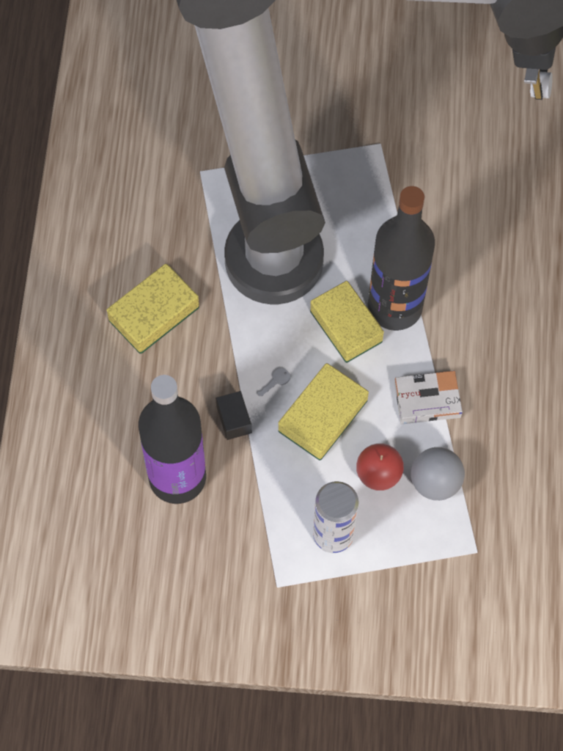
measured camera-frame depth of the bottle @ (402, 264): 2.11 meters
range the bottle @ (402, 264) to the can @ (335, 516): 0.33 meters
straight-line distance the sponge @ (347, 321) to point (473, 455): 0.25 meters
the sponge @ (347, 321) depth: 2.25 meters
